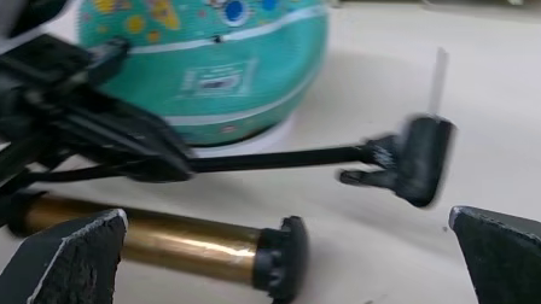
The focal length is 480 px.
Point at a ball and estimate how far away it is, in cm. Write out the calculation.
Position in the image: (207, 17)
Edges: (77, 27), (327, 27)
Apparent size = 327 − 77 = 250 px
Actual size ≈ 16.1 cm
Distance = focal length × actual size ÷ apparent size = 480 × 16.1 ÷ 250 = 30.9 cm
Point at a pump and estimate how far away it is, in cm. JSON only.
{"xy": [157, 240], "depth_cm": 24.8}
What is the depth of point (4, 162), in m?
0.231
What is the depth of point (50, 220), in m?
0.261
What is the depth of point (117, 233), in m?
0.099
